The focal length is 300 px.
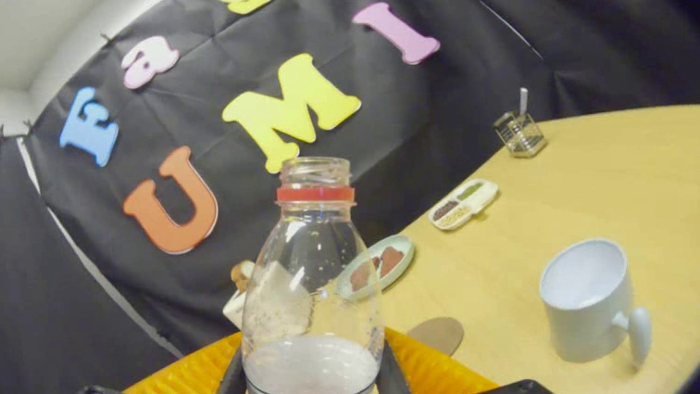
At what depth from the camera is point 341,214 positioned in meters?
0.11

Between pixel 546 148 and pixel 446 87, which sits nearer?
pixel 546 148

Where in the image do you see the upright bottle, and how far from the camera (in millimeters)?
[311,317], 95 millimeters

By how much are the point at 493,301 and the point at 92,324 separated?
1.02 metres

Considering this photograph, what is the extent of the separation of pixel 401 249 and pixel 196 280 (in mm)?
623

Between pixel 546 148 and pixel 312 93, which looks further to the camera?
pixel 312 93

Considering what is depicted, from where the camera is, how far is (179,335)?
806mm

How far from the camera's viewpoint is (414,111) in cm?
84.9

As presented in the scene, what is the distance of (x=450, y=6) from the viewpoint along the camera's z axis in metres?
0.86

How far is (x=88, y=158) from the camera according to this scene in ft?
2.59

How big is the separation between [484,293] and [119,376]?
95.4 cm

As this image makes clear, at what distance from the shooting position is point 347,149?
839 millimetres

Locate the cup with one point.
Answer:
[587,298]

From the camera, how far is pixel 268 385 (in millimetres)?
87

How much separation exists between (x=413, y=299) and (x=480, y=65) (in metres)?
0.88

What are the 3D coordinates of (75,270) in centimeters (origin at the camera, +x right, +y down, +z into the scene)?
(-87.6, 25.7, 64.9)

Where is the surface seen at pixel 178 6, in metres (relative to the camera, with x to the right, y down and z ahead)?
(-0.629, -0.892, 0.821)

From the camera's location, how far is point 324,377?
8.9cm

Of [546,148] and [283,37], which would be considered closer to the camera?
[546,148]
